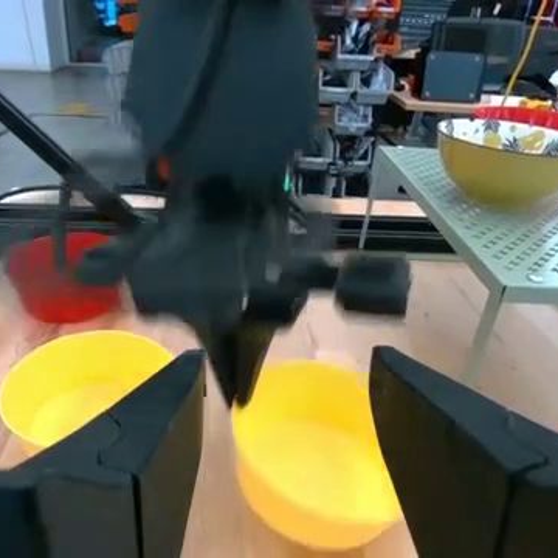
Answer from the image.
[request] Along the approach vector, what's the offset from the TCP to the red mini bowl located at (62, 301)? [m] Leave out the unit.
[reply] 0.334
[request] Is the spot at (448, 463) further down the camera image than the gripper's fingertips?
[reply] yes
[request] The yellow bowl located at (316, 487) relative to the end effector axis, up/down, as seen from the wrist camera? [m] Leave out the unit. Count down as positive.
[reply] 0.186
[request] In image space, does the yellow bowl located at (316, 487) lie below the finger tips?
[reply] yes
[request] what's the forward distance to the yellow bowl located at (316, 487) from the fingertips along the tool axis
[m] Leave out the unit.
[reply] 0.164
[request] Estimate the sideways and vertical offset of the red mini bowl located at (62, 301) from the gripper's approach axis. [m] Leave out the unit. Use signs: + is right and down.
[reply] -0.171, 0.126
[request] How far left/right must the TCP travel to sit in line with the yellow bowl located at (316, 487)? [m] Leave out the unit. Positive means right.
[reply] 0.043
